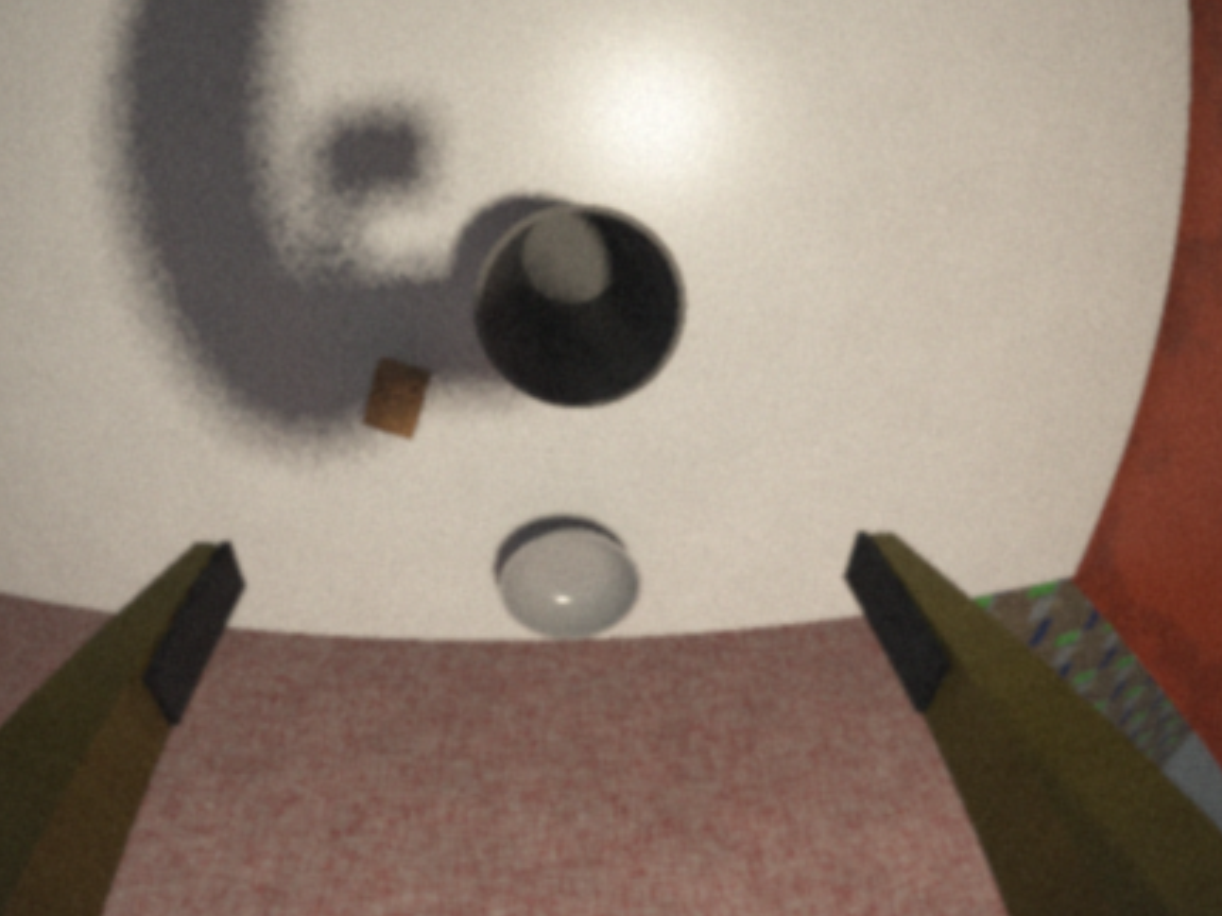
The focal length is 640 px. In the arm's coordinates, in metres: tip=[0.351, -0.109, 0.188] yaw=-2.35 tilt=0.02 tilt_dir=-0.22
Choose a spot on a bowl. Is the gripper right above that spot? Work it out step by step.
Bowl: at (571, 585)
Where the gripper would land: (546, 254)
Offset right in the picture ~ 0.015 m
Offset up in the picture ~ -0.234 m
Picture right, in the arm's axes = (cos(yaw), sin(yaw)) = (cos(-2.35), sin(-2.35)) = (-0.703, -0.711)
Picture up, in the arm's axes = (-sin(yaw), cos(yaw)) = (0.711, -0.703)
Move = offset right * picture right + offset up * picture up = 0.015 * (-0.703, -0.711) + (-0.234) * (0.711, -0.703) = (-0.177, 0.154) m
Goal = tip + move = (0.351, -0.109) + (-0.177, 0.154) = (0.174, 0.045) m
Distance to move = sqrt((-0.177)**2 + 0.154**2) = 0.235 m
Lined up (within 0.02 m)? 0.235 >= 0.02, so no
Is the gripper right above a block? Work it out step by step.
Block: at (395, 398)
Where the gripper would land: (546, 254)
Offset right in the picture ~ -0.090 m
Offset up in the picture ~ -0.080 m
Picture right, in the arm's axes = (cos(yaw), sin(yaw)) = (cos(-2.35), sin(-2.35)) = (-0.703, -0.711)
Picture up, in the arm's axes = (-sin(yaw), cos(yaw)) = (0.711, -0.703)
Move = offset right * picture right + offset up * picture up = -0.090 * (-0.703, -0.711) + (-0.080) * (0.711, -0.703) = (0.006, 0.120) m
Goal = tip + move = (0.351, -0.109) + (0.006, 0.120) = (0.357, 0.011) m
Distance to move = sqrt(0.006**2 + 0.120**2) = 0.120 m
Lined up (within 0.02 m)? 0.120 >= 0.02, so no
